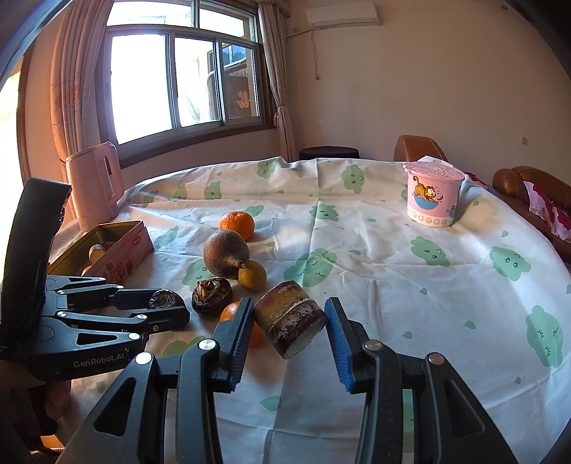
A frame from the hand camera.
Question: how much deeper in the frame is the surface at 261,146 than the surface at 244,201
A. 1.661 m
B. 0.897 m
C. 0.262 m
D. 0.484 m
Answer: A

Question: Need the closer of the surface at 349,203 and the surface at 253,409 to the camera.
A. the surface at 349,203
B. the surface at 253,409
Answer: B

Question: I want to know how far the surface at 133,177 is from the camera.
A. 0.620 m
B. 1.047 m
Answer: B

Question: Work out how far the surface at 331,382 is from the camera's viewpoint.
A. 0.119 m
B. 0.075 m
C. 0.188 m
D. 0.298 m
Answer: A

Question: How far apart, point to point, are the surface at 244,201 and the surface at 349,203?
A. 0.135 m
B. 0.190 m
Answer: B

